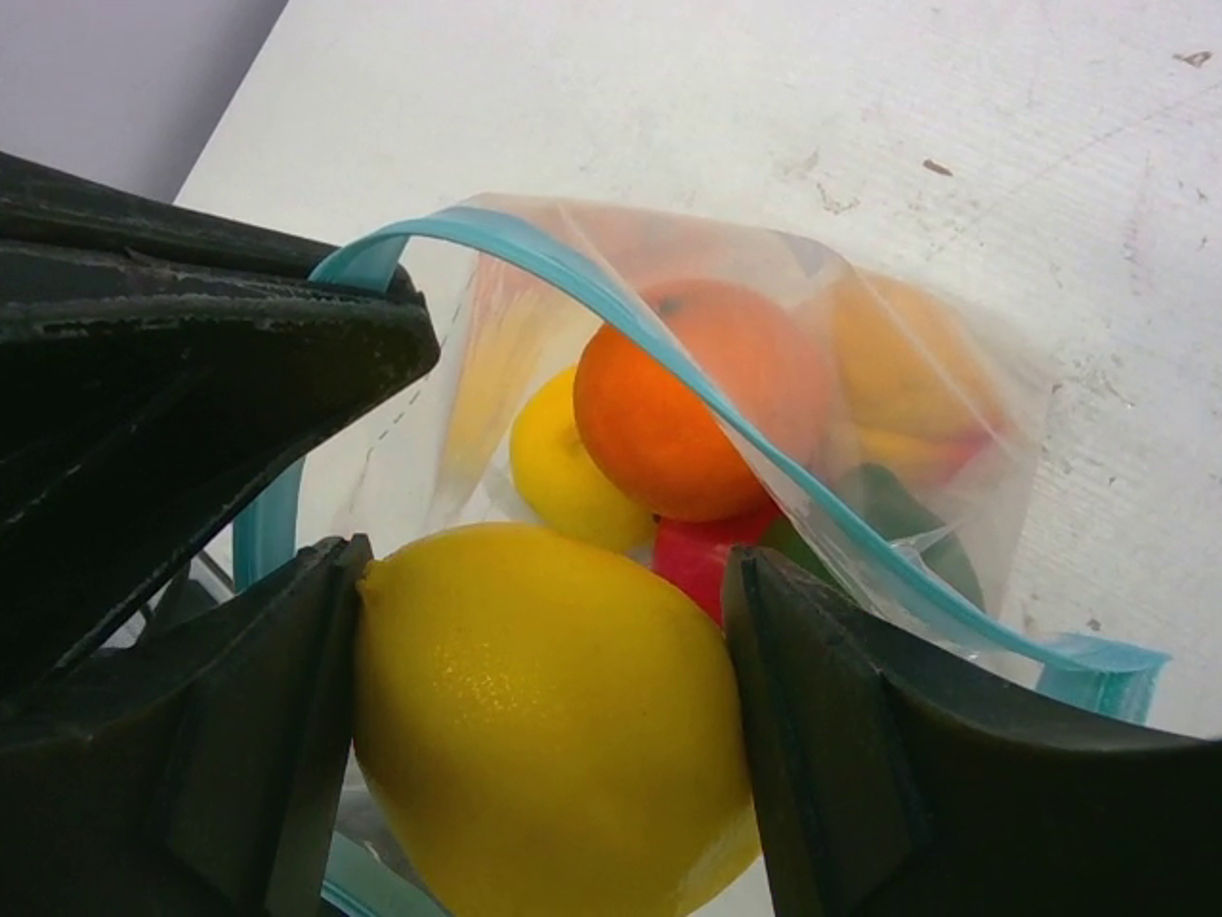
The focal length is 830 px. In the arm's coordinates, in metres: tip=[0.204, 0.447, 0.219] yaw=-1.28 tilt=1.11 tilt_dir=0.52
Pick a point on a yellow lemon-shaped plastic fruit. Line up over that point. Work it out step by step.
Yellow lemon-shaped plastic fruit: pixel (545, 726)
Spot straight below the gripper: (548, 558)
Offset right in the image ≈ 0.013 m
Offset up in the image ≈ -0.025 m
Image right, in the arm's axes = (cos(yaw), sin(yaw)) = (cos(-1.28), sin(-1.28)) = (0.287, -0.958)
Image up, in the arm's axes = (-sin(yaw), cos(yaw)) = (0.958, 0.287)
Move = offset right × image right + offset up × image up = 0.013 × (0.287, -0.958) + (-0.025) × (0.958, 0.287) = (-0.020, -0.020) m
Target = tip + move = (0.204, 0.447) + (-0.020, -0.020) = (0.184, 0.427) m
Length of the move = √((-0.020)² + (-0.020)²) = 0.028 m
Already lined up (within 0.02 m)? 0.028 ≥ 0.02, so no
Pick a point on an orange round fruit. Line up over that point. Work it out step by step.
Orange round fruit: pixel (663, 453)
Spot straight below the gripper: (548, 558)
Offset right in the image ≈ -0.005 m, ignoring height (the point only appears right of the landing spot because of the viewpoint)
Offset up in the image ≈ 0.035 m
Image right, in the arm's axes = (cos(yaw), sin(yaw)) = (cos(-1.28), sin(-1.28)) = (0.287, -0.958)
Image up, in the arm's axes = (-sin(yaw), cos(yaw)) = (0.958, 0.287)
Move = offset right × image right + offset up × image up = -0.005 × (0.287, -0.958) + 0.035 × (0.958, 0.287) = (0.032, 0.015) m
Target = tip + move = (0.204, 0.447) + (0.032, 0.015) = (0.236, 0.462) m
Length of the move = √(0.032² + 0.015²) = 0.035 m
Already lined up (within 0.02 m)? 0.035 ≥ 0.02, so no
